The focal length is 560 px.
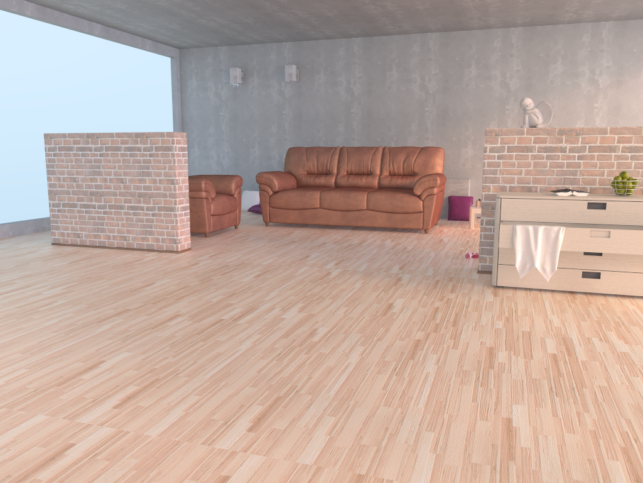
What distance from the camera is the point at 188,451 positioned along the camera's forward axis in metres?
1.67

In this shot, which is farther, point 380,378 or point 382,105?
point 382,105

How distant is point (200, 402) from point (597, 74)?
268 inches

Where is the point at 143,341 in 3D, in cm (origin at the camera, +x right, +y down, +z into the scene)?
(-84, 47, 264)

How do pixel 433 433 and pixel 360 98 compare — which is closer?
pixel 433 433

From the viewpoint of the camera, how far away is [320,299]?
11.2ft

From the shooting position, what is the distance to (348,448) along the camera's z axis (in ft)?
5.54

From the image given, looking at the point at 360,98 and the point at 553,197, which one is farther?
the point at 360,98

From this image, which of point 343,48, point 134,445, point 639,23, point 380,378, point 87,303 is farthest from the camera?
point 343,48

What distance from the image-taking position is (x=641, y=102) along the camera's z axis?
6813 mm

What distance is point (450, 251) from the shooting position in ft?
16.6

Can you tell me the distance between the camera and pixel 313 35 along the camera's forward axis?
764cm

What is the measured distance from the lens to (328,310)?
3149mm

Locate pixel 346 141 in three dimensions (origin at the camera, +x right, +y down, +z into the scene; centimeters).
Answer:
(36, -144, 805)

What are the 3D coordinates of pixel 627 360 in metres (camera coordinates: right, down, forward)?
(1.32, 0.51, 2.40)

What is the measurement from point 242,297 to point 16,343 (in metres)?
1.27

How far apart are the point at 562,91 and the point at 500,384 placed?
5988 mm

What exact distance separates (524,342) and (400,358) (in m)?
0.65

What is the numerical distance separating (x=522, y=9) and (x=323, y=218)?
324cm

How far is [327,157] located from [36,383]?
211 inches

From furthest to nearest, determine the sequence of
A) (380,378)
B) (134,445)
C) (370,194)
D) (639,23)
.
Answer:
(639,23)
(370,194)
(380,378)
(134,445)

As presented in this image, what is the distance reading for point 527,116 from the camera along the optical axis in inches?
155

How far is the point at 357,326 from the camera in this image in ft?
9.40
